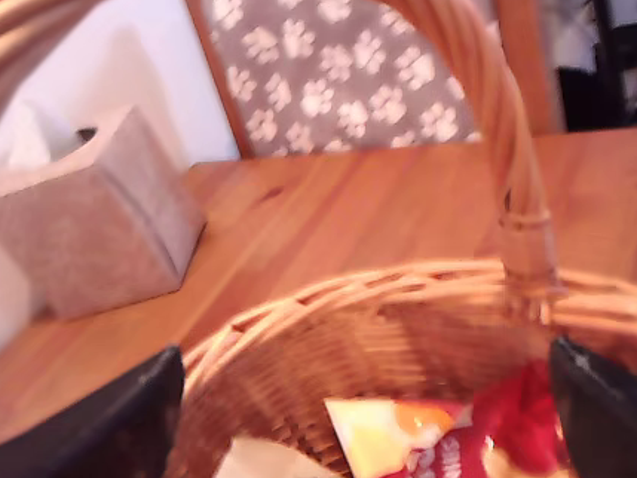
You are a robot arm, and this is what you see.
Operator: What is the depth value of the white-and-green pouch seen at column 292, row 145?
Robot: This image doesn't seem to have a white-and-green pouch in it.
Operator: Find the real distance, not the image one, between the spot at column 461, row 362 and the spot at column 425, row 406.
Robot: 2.1 cm
